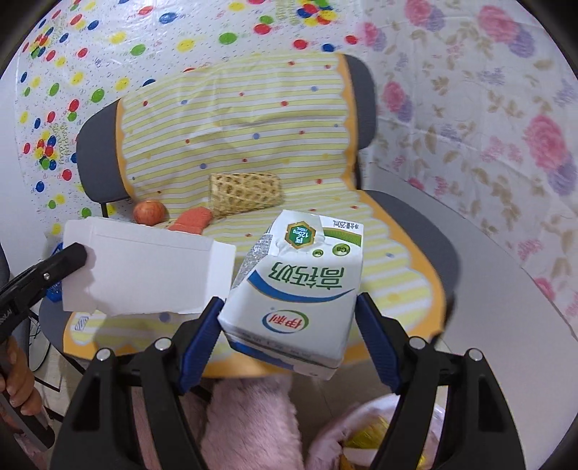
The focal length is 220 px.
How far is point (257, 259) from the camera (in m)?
0.13
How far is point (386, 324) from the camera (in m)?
0.08
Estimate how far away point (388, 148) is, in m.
0.66
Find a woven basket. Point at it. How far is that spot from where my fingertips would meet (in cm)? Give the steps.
Where the fingertips would meet: pixel (290, 305), depth ≈ 12.9 cm
Woven basket: pixel (235, 193), depth ≈ 38.9 cm
Forward = object depth - fingertip depth = 38.9 - 12.9 = 26.0 cm
Right of the fingertips ≈ -9.7 cm
Down from the fingertips ≈ -12.9 cm
Straight-line distance = √(forward² + right² + down²) = √(26.0² + (-9.7)² + (-12.9)²) = 30.6 cm
